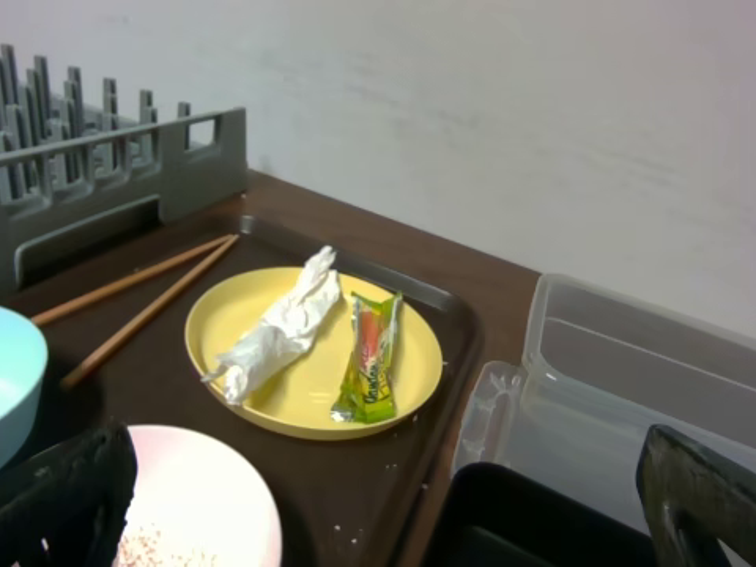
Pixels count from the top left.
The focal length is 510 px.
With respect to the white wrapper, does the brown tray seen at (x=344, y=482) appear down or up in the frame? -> down
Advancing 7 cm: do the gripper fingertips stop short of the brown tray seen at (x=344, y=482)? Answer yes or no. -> yes
